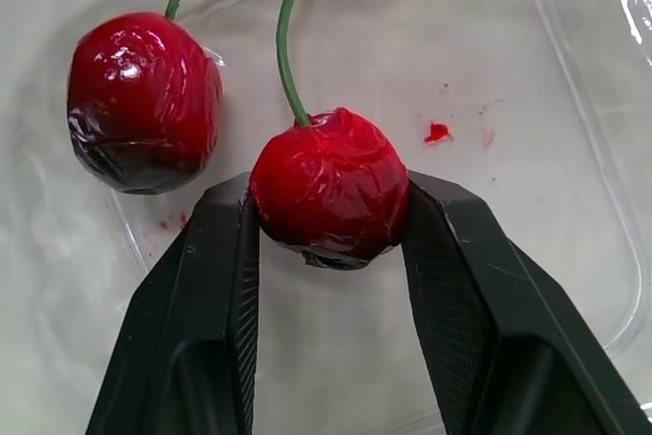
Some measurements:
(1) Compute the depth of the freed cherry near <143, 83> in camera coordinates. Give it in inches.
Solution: 3.3 inches
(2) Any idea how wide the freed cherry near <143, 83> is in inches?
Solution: 1.1 inches
